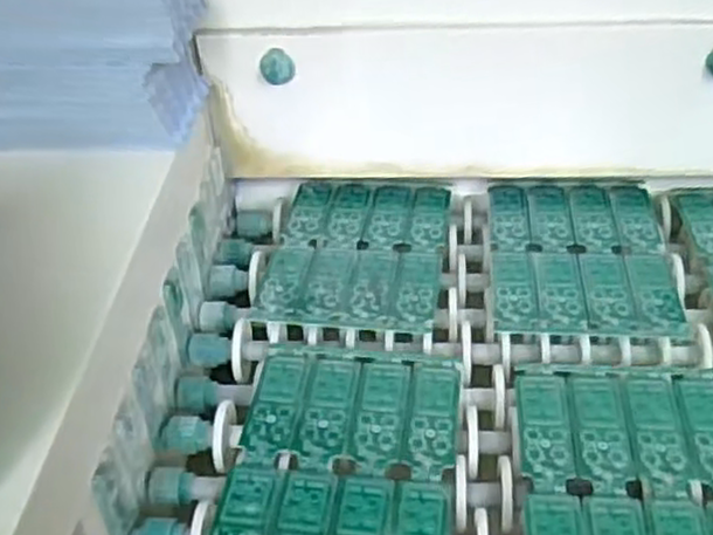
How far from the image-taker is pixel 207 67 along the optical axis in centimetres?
61.2

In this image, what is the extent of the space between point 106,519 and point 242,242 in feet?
0.893

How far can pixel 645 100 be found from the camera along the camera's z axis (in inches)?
29.87

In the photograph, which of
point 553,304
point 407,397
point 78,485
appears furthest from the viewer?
point 553,304

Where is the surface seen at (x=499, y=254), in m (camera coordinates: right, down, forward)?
(0.099, -0.009, 0.600)

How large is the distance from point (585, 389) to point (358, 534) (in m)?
0.159

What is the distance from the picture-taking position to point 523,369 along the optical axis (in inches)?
20.34

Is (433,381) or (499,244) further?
(499,244)

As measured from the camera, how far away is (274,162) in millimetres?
656

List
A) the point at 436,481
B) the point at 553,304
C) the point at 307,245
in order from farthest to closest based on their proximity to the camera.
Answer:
the point at 307,245
the point at 553,304
the point at 436,481

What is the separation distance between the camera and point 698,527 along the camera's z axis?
0.427 metres

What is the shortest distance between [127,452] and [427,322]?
0.649 ft

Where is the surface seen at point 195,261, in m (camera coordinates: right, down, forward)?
(-0.110, -0.004, 0.597)

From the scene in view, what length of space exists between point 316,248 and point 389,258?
0.054 metres

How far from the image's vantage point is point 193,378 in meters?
0.558

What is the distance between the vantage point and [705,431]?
47.4 centimetres

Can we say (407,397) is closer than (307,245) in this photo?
Yes

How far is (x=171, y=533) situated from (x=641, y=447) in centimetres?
25.5

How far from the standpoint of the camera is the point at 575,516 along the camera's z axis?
1.431 feet

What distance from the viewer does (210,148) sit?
0.643m

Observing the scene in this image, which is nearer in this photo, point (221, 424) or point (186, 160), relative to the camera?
point (221, 424)

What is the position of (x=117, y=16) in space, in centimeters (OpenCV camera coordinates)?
(-13.9, -14.5, 50.4)

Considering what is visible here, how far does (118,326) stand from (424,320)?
0.195 m
